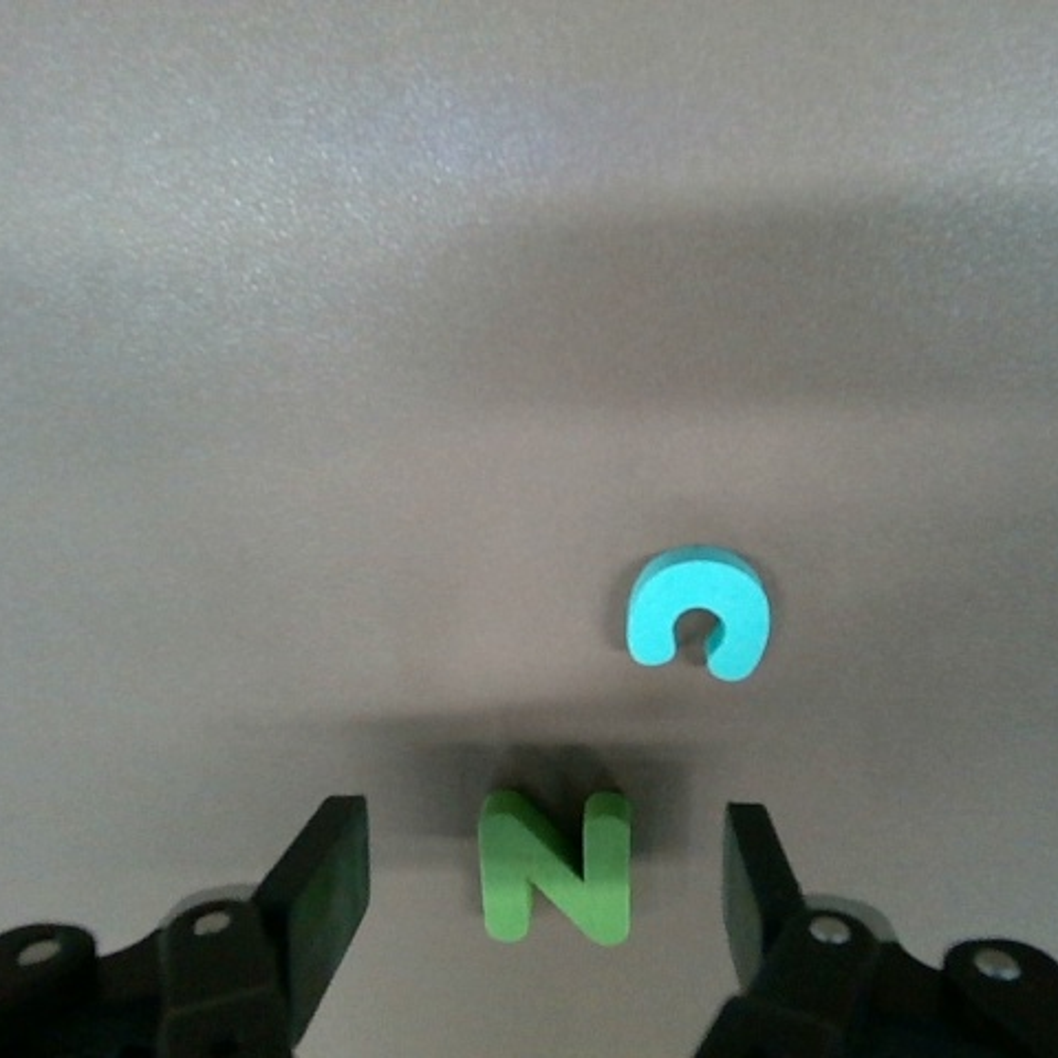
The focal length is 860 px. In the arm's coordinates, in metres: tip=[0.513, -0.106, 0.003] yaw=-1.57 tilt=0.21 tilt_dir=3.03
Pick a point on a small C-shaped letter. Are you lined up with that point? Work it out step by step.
Small C-shaped letter: at (691, 578)
Going straight down, the gripper lands at: (544, 855)
Error right in the picture ≈ 0.028 m
Error up in the picture ≈ 0.058 m
Picture right, in the arm's axes = (cos(yaw), sin(yaw)) = (cos(-1.57), sin(-1.57)) = (0.001, -1.000)
Picture up, in the arm's axes = (-sin(yaw), cos(yaw)) = (1.000, 0.001)
Move = error right × picture right + error up × picture up = 0.028 × (0.001, -1.000) + 0.058 × (1.000, 0.001) = (0.058, -0.028) m
New position = tip + move = (0.513, -0.106) + (0.058, -0.028) = (0.571, -0.134) m
Length of the move = √(0.058² + (-0.028)²) = 0.064 m
Lined up (within 0.02 m)? 0.064 ≥ 0.02, so no
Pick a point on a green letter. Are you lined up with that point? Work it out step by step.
Green letter: at (525, 854)
Going straight down, the gripper lands at: (544, 855)
Error right in the picture ≈ -0.003 m
Error up in the picture ≈ 0.001 m
Picture right, in the arm's axes = (cos(yaw), sin(yaw)) = (cos(-1.57), sin(-1.57)) = (0.001, -1.000)
Picture up, in the arm's axes = (-sin(yaw), cos(yaw)) = (1.000, 0.001)
Move = error right × picture right + error up × picture up = -0.003 × (0.001, -1.000) + 0.001 × (1.000, 0.001) = (0.001, 0.003) m
New position = tip + move = (0.513, -0.106) + (0.001, 0.003) = (0.514, -0.103) m
Length of the move = √(0.001² + 0.003²) = 0.003 m
Lined up (within 0.02 m)? 0.003 < 0.02, so yes
